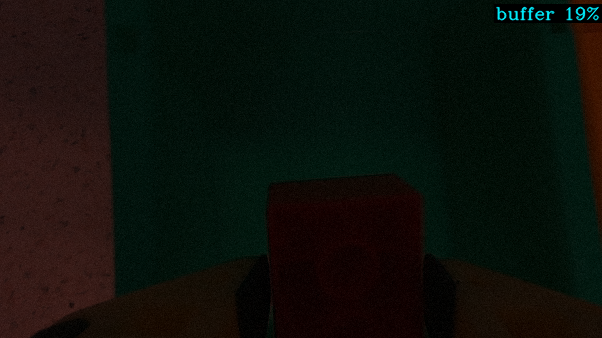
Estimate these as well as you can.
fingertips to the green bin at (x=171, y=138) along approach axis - 3 cm
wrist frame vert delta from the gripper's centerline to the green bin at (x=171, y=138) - 2 cm up
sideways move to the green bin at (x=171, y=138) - 5 cm to the left
